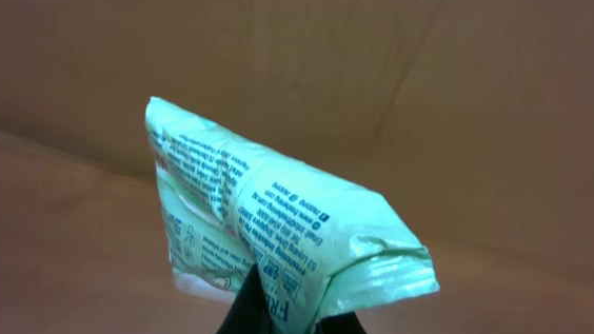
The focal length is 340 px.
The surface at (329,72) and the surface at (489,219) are 30.0 cm apart.
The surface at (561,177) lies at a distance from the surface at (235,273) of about 40.4 cm.
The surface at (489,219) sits 44.4 cm from the camera.
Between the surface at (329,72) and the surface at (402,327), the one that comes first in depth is the surface at (329,72).
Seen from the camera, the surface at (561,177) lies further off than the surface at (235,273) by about 26.3 cm.
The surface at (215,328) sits 40.9 cm from the camera.
